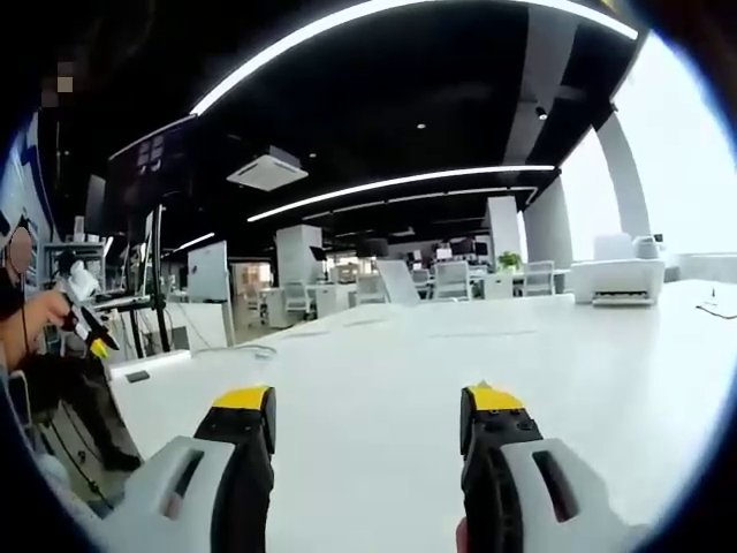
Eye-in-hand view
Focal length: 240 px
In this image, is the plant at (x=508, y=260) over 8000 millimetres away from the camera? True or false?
false

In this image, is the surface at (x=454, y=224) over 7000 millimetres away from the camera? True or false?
false

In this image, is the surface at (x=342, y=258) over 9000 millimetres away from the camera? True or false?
false

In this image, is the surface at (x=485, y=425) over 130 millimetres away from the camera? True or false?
false

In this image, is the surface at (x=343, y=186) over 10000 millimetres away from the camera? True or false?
false

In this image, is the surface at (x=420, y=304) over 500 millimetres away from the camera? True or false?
true

